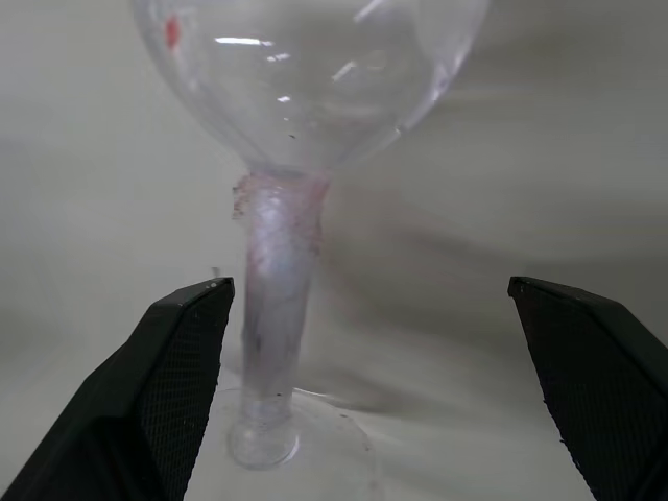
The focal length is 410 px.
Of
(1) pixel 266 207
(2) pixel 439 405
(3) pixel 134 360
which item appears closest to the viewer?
(3) pixel 134 360

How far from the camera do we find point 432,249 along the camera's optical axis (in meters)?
0.125

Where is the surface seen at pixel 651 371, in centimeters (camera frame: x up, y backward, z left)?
(-1.8, -6.2, -4.8)

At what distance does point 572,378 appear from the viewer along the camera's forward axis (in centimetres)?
7.9

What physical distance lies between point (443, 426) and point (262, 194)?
4.24 inches

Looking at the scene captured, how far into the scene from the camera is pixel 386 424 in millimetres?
154

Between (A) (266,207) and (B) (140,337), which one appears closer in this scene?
(B) (140,337)

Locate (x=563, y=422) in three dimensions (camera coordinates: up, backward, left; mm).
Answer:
(-35, -82, -47)

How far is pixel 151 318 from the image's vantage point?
0.072 metres

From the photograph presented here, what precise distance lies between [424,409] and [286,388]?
51mm

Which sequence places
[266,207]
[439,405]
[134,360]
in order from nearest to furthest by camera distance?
[134,360] → [266,207] → [439,405]

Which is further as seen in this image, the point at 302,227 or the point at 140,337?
the point at 302,227

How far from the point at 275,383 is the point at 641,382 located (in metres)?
0.105

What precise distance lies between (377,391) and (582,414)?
83mm

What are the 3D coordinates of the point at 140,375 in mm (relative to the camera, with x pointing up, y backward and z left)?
(-19, -61, 29)

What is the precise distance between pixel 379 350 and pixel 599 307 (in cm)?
8.0

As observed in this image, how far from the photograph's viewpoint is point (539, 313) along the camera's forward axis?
0.090 metres

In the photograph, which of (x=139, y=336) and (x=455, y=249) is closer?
(x=139, y=336)

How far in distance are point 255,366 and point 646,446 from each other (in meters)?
0.102

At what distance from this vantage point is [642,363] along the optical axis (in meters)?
0.063

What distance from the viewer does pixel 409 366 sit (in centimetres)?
14.5

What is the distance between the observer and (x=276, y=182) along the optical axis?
3.92 inches

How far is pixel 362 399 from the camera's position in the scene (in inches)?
5.96
